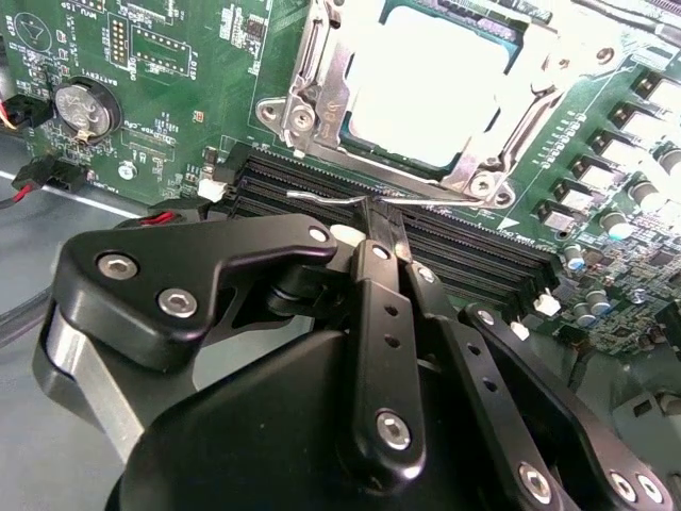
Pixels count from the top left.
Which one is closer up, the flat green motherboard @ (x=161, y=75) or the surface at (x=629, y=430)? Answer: the flat green motherboard @ (x=161, y=75)
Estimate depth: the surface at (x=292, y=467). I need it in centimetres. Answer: 6.0 cm
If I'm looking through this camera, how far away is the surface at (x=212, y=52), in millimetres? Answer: 141 mm
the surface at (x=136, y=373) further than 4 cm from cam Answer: yes
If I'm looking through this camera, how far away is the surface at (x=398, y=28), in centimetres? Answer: 12.2 cm
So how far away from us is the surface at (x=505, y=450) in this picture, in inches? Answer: 2.8 in
